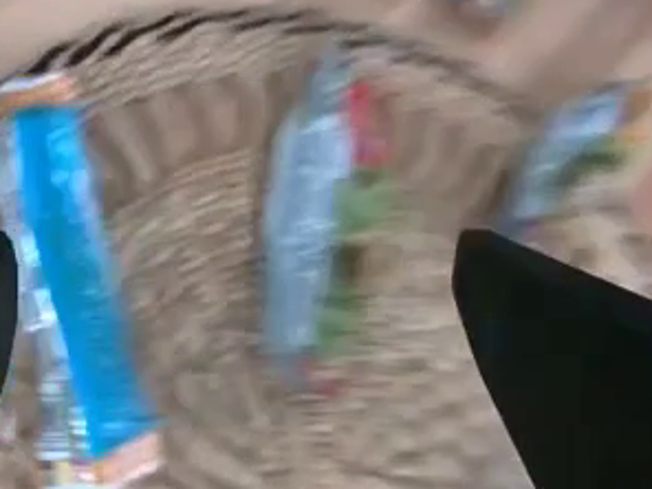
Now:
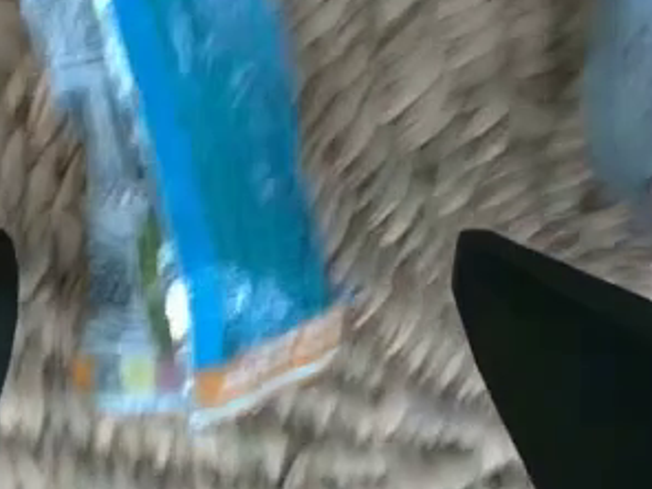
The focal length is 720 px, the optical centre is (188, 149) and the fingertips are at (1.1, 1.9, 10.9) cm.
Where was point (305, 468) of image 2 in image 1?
out of view
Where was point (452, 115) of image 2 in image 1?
[207, 340]
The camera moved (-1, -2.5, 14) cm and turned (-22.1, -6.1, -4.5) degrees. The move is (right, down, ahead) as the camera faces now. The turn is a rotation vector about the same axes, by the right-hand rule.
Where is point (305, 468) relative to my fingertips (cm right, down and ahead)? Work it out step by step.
In image 1: out of view, so can't triangulate
Estimated depth ≈ 12.2 cm
Right of the camera = (x - centre x) × depth / focal length = (305 - 188) × 12.2 / 720 = 2.0 cm
Down from the camera = (y - centre y) × depth / focal length = (468 - 149) × 12.2 / 720 = 5.4 cm
Offset = (right, down, depth) - fingertips = (2.0, 5.4, 12.2) - (1.1, 1.9, 10.9) = (0.9, 3.5, 1.3) cm
Would the fingertips close on that exact spot? no
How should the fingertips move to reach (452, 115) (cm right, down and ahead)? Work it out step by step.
In image 1: (207, 340)
Lens distortion: small
Without the rotation = (207, 340) rotated by (22.1, 6.1, 4.5) degrees = (280, 62)
Parallax in x = 280 - 452 = -172 px
Pixels from centre = 280 - 188 = 92 px
Depth = (focal length × move right - pixels from centre × move ahead) / parallax = (720 × (-1) - 92 × 14) / (-172) = (-720 - 1288) / (-172) = -2008 / (-172) = 11.7 cm
Right of the camera = (x - centre x) × depth / focal length = (452 - 188) × 11.7 / 720 = 4.3 cm
Down from the camera = (y - centre y) × depth / focal length = (115 - 149) × 11.7 / 720 = -0.6 cm
Offset = (right, down, depth) - fingertips = (4.3, -0.6, 11.7) - (1.1, 1.9, 10.9) = (3.2, -2.5, 0.8) cm
Would the fingertips close on that exact spot? no
